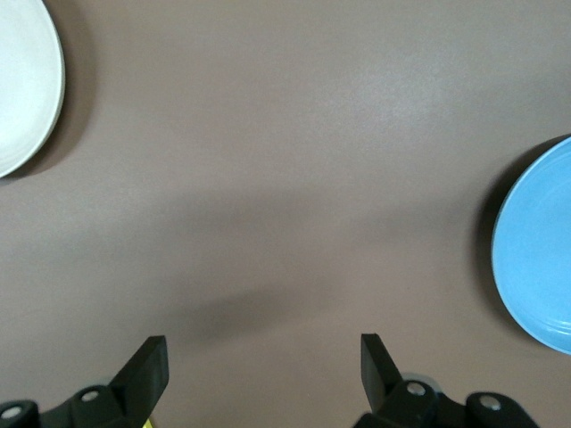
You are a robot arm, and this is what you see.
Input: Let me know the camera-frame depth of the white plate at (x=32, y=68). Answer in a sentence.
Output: The range from the camera to the white plate at (x=32, y=68) is 29 centimeters.
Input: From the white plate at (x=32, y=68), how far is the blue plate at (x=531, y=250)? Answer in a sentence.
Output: From the white plate at (x=32, y=68) to the blue plate at (x=531, y=250) it is 46 centimeters.
